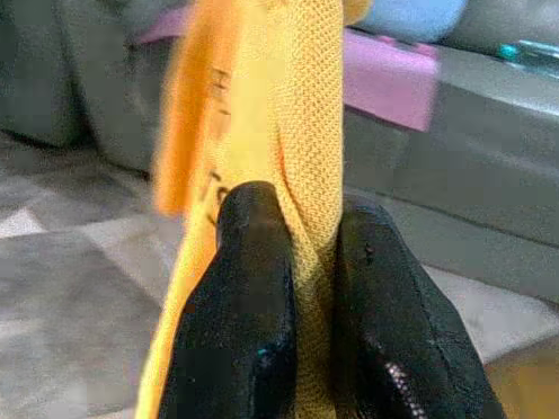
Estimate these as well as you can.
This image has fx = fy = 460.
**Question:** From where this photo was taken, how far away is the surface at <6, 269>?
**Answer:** 36.4 inches

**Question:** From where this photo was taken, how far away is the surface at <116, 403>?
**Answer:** 30.9 inches

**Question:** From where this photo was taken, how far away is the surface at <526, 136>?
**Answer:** 32.8 inches

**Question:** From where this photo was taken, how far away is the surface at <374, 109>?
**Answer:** 31.2 inches

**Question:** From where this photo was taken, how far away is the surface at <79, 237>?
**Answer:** 39.9 inches

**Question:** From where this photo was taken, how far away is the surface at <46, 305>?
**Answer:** 34.8 inches

